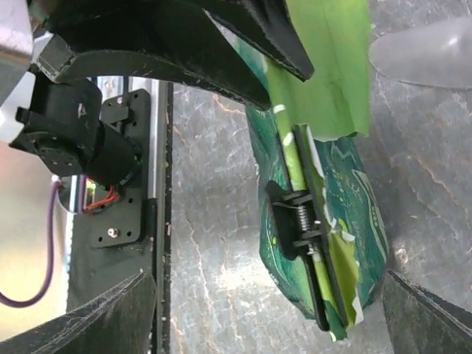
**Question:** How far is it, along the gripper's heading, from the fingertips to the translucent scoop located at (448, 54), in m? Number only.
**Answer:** 0.280

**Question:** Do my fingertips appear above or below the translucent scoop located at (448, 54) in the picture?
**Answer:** below

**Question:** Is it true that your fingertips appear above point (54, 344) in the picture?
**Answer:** yes

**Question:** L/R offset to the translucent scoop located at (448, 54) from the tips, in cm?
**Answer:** right: 16.2

